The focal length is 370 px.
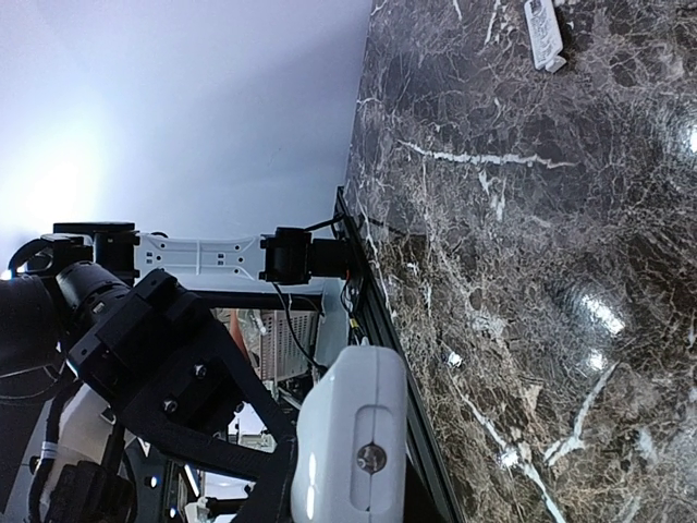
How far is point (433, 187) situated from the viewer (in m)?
0.322

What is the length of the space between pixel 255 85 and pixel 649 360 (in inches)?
26.97

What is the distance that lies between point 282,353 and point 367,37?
2.708ft

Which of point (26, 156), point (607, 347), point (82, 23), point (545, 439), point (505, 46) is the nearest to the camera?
point (607, 347)

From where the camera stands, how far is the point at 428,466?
0.295 meters

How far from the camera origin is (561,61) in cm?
15.2

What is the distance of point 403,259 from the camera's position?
15.46 inches

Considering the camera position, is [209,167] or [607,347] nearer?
[607,347]

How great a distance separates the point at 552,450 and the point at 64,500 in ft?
0.776

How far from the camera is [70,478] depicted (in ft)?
0.388

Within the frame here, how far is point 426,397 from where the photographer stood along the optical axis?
1.033ft

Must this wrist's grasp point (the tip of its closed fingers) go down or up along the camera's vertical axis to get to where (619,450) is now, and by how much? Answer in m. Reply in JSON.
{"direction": "down", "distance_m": 0.029}

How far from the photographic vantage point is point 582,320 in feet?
0.492

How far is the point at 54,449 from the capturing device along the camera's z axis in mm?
127

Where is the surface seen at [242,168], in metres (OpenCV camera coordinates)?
(-0.191, -0.187, 0.711)

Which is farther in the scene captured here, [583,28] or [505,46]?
[505,46]

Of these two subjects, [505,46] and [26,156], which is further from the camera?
[26,156]

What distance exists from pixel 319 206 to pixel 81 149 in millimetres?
534

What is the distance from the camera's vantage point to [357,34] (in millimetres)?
586

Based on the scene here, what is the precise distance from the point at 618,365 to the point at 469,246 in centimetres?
14.8

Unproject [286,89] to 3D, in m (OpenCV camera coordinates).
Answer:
(-0.094, -0.316, 0.633)

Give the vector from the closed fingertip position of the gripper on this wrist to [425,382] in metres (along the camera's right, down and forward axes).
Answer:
(0.079, 0.058, 0.228)

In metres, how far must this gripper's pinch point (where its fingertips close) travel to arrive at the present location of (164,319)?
0.098

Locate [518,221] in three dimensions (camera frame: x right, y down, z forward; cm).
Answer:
(10.8, -2.4, 20.4)

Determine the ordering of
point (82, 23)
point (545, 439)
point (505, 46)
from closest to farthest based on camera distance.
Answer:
point (545, 439) → point (505, 46) → point (82, 23)

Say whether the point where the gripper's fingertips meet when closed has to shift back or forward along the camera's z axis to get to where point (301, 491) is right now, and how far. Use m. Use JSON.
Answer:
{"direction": "back", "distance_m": 0.032}

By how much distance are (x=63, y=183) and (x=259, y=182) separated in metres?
0.455
